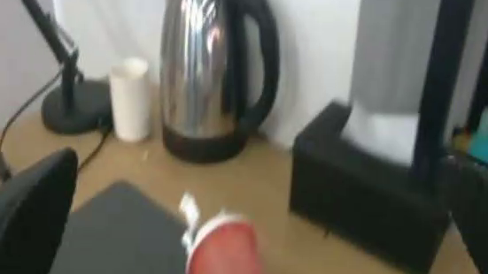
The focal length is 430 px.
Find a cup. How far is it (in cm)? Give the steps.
Location: (129, 75)
Edge pixels: (112, 101), (150, 98)
Apparent size = sqrt((150 - 112)**2 + (101 - 98)**2) = 38 px
Real size ~ 6.6 cm
Depth = focal length * real size / apparent size = 430 * 6.6 / 38 = 74.7 cm
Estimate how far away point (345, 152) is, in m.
0.571
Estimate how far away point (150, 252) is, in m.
0.573
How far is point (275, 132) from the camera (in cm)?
78.1
